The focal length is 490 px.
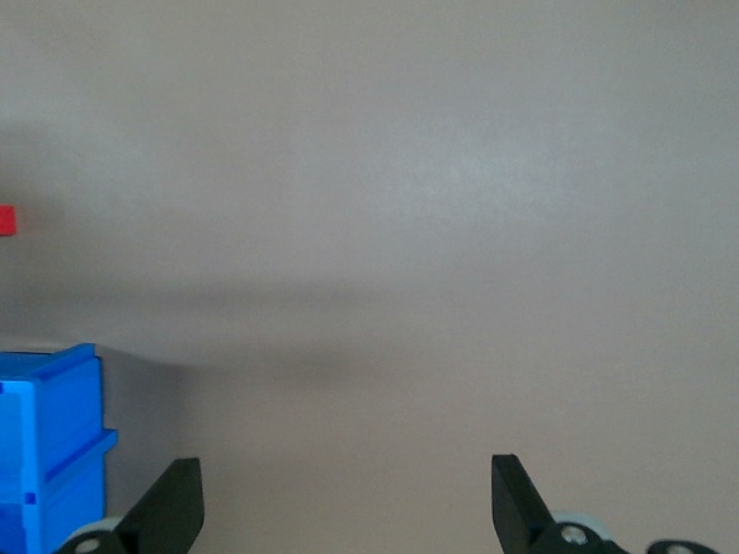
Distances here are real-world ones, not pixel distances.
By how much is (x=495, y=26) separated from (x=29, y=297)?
2.211 feet

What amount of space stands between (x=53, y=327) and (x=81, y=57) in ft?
1.117

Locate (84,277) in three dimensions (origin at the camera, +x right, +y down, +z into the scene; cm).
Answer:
(-36.6, 0.1, 63.5)

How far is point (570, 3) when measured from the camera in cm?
56.2

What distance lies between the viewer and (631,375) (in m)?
0.609

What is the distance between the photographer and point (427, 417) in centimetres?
63.0

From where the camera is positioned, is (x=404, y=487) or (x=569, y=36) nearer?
(x=569, y=36)

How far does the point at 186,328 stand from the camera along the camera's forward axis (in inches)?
25.01

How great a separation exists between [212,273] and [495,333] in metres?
0.364

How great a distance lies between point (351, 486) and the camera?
2.121ft

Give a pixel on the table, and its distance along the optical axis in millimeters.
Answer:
(343, 479), 646 millimeters

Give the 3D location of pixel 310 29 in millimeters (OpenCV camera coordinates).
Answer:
(-70, -291, 583)

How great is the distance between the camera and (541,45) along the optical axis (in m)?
0.569

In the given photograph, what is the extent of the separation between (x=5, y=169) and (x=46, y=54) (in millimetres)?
152

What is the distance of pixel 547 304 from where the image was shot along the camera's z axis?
1.983 ft

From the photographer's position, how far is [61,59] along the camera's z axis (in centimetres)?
60.4
